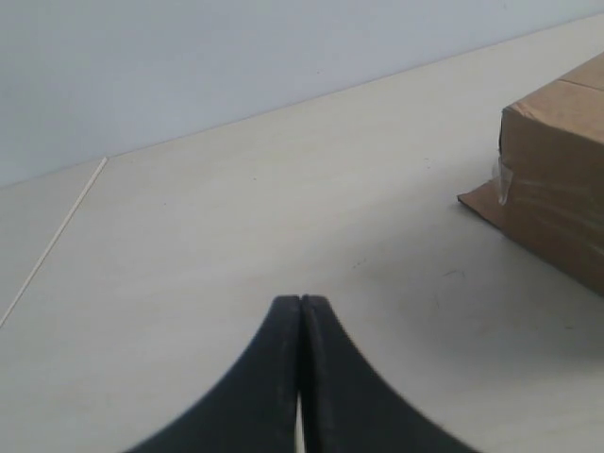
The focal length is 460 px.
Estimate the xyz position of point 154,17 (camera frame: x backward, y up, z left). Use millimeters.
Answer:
(-576, 231, 179)

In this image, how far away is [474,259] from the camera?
0.337m

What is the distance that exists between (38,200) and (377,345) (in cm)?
55.4

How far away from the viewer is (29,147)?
678 mm

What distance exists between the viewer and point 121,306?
415 mm

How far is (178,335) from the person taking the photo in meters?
0.366

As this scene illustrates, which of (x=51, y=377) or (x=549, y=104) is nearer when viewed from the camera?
(x=549, y=104)

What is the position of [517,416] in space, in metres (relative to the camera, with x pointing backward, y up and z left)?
(-0.244, -0.110, -0.113)

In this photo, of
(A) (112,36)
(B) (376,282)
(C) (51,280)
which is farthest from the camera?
(A) (112,36)

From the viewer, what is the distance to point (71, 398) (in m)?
0.348

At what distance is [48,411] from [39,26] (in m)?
0.456

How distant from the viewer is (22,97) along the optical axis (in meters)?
0.630

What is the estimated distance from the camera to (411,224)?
1.268ft

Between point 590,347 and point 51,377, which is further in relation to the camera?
point 51,377

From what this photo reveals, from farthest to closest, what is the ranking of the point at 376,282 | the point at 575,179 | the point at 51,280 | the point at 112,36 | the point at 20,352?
the point at 112,36 > the point at 51,280 > the point at 20,352 > the point at 376,282 > the point at 575,179

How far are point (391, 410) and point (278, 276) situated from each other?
1.042 ft

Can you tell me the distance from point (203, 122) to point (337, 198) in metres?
0.305

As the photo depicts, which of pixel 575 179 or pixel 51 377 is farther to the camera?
pixel 51 377

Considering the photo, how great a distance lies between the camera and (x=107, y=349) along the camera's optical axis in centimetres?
37.7

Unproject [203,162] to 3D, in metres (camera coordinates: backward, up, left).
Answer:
(-0.598, 0.055, 0.125)

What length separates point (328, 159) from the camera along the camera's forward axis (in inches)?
20.18

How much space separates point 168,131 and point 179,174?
0.113 metres

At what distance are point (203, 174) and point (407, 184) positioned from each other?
0.261 m
